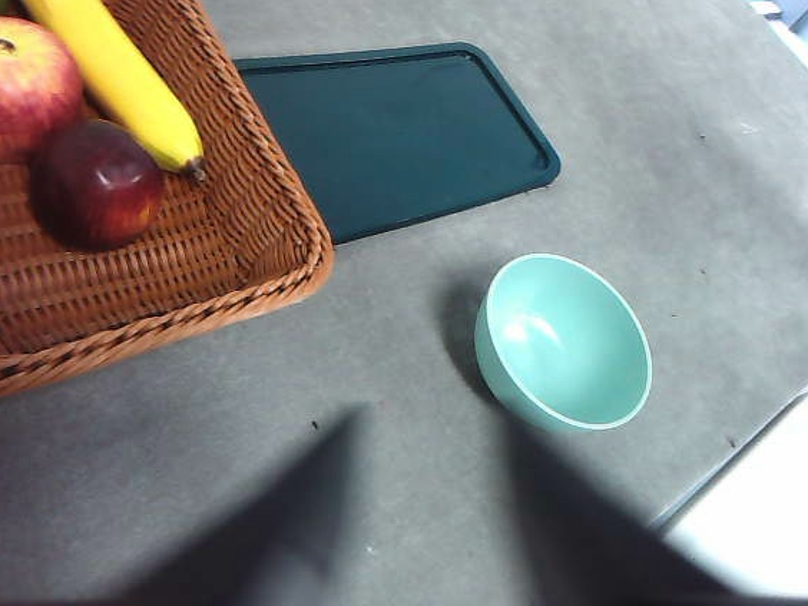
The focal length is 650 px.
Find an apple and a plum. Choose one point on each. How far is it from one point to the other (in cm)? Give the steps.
Apple: pixel (12, 82), depth ≈ 31.9 cm
Plum: pixel (98, 182), depth ≈ 31.6 cm
Offset across the image ≈ 6.6 cm
Depth offset = 31.9 - 31.6 = 0.3 cm
Distance = √(offset across the image² + depth offset²) = √(6.6² + 0.3²) = 6.6 cm
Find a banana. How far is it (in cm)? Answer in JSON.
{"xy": [98, 39], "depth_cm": 37.8}
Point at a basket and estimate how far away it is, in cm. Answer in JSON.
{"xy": [178, 248], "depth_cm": 38.0}
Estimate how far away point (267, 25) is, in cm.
52.5
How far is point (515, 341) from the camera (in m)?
0.46
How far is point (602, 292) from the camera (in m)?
0.45
